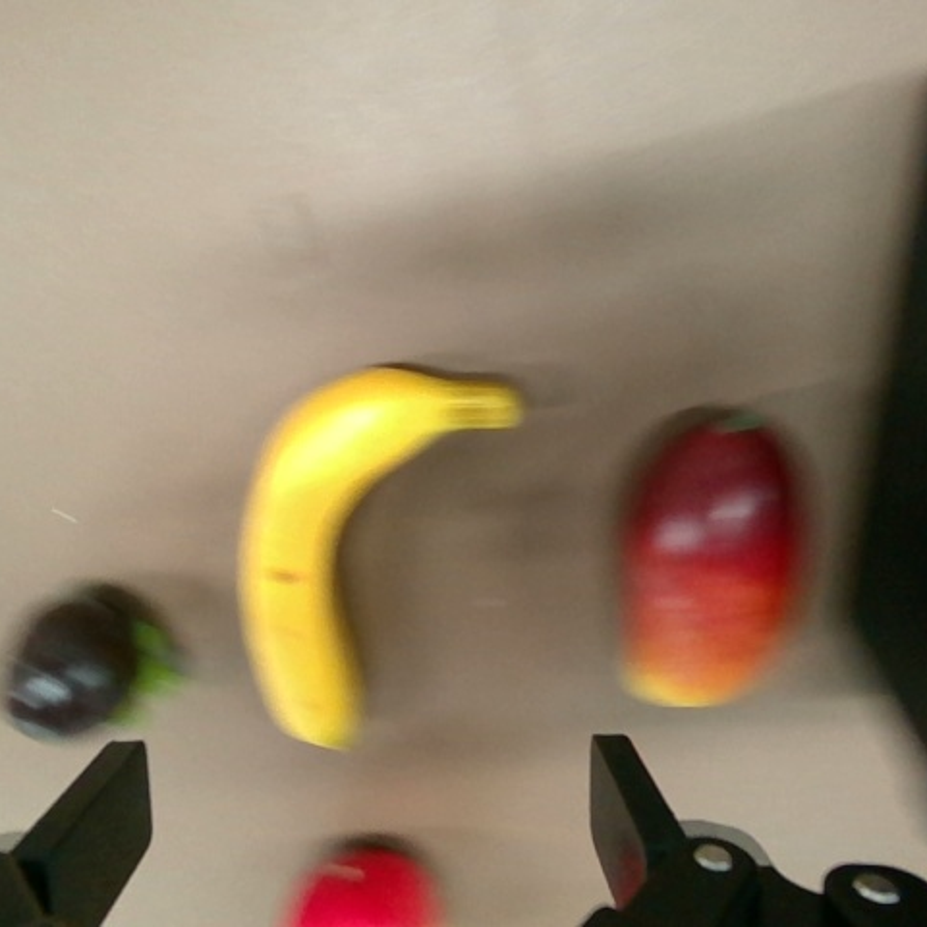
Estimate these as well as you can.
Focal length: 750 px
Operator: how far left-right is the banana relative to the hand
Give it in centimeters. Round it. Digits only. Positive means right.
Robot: -1
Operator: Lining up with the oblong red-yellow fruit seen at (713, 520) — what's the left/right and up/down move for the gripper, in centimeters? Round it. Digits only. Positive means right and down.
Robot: [+11, -4]
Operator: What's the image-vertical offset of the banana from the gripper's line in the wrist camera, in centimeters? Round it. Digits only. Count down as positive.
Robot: -7
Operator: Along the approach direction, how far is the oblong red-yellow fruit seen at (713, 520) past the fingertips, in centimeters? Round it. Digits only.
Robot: 9
